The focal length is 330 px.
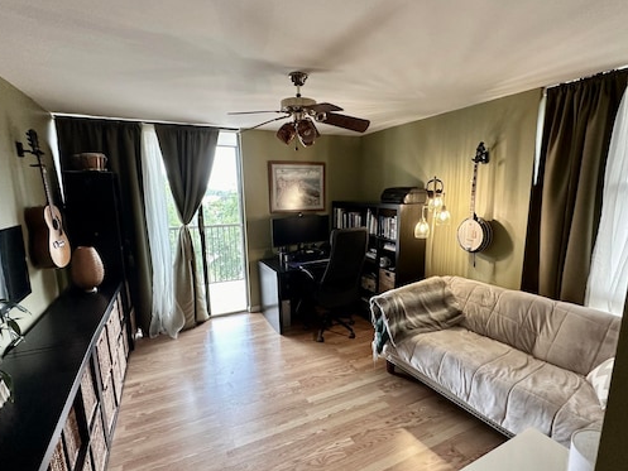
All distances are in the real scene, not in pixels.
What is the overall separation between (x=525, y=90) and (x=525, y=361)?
1.95 m

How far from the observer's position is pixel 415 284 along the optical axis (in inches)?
108

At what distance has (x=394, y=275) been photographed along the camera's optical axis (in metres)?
3.39

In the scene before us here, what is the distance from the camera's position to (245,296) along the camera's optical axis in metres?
4.22

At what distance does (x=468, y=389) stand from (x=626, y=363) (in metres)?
1.83

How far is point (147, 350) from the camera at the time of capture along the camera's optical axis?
3256mm

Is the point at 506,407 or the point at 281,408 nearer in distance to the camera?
the point at 506,407

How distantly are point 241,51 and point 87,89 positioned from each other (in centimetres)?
132

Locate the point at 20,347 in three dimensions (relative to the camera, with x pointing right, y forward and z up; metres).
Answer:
(-1.55, 1.78, -0.60)

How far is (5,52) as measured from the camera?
1.76 meters

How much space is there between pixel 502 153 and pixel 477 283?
1.09 metres

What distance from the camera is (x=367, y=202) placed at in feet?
13.2

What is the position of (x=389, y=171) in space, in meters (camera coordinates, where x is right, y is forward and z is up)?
(0.91, 3.96, 0.76)

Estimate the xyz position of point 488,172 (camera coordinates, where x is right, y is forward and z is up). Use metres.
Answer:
(1.49, 2.79, 0.53)

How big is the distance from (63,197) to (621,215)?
4146mm

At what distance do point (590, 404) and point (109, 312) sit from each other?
9.92 feet

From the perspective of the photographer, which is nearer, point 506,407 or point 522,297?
point 506,407

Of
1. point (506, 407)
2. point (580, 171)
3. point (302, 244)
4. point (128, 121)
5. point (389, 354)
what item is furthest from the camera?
point (302, 244)

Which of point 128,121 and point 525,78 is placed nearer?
point 525,78

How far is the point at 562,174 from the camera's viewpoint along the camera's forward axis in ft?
7.50

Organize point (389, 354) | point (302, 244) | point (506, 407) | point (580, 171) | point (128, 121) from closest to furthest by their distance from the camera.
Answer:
point (506, 407), point (580, 171), point (389, 354), point (128, 121), point (302, 244)

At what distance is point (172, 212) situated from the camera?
3.69 meters

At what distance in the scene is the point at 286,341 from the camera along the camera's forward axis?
3378 mm
